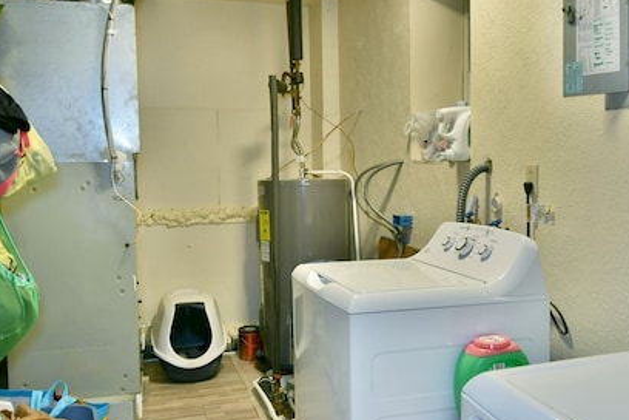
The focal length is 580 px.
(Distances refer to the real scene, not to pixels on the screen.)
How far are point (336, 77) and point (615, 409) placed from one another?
3.17 metres

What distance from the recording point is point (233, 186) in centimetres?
391

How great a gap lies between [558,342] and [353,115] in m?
2.07

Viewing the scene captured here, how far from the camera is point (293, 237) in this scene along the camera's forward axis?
10.8 feet

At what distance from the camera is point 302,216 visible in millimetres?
3288

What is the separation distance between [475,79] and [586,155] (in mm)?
687

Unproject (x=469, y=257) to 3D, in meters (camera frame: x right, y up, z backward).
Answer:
(0.50, -0.15, -1.89)

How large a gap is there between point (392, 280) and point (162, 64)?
8.42ft

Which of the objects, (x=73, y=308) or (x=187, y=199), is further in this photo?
(x=187, y=199)

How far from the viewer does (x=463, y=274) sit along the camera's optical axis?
185cm

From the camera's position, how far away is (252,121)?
12.8ft

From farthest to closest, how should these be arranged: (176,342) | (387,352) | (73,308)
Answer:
(176,342)
(73,308)
(387,352)

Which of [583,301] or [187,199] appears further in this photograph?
[187,199]

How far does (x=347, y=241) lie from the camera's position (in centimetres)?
338

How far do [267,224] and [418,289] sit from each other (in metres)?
1.88

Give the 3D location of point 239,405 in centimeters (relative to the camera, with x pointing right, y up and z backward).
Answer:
(-38, -100, -301)

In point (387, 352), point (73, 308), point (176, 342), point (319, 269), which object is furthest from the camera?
point (176, 342)

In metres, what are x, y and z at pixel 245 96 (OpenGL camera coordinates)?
(-0.46, 0.76, -3.90)

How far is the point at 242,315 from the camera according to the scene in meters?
3.99

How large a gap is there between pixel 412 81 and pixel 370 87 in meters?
0.52

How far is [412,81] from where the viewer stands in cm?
286

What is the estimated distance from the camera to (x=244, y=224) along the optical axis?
12.9 ft

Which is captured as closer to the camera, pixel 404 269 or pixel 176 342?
pixel 404 269
